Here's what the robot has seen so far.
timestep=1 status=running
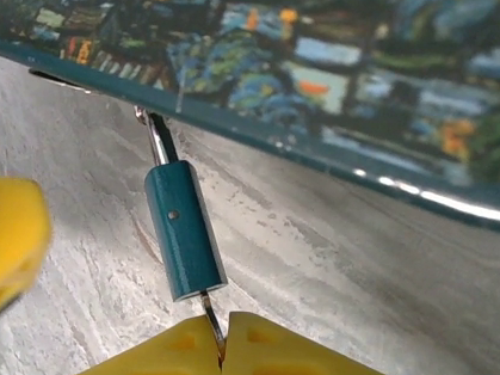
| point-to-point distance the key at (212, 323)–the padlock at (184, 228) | 18mm |
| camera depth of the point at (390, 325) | 113mm |
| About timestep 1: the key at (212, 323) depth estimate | 88mm |
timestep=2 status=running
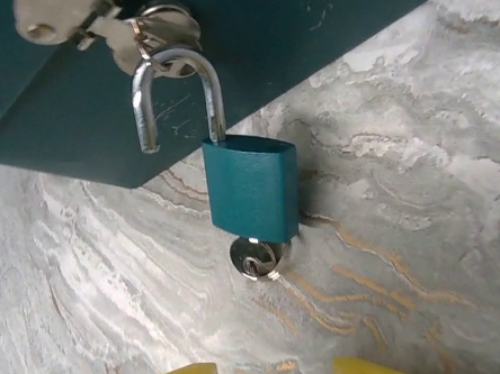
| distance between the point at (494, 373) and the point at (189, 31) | 92mm |
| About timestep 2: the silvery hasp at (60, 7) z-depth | 86mm |
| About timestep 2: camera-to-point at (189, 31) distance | 96mm |
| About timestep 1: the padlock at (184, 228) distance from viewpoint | 87mm |
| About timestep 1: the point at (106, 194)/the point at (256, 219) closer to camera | The point at (256, 219) |
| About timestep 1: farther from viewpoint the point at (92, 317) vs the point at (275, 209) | The point at (92, 317) |
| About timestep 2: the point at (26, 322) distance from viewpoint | 233mm |
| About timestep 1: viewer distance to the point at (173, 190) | 89mm |
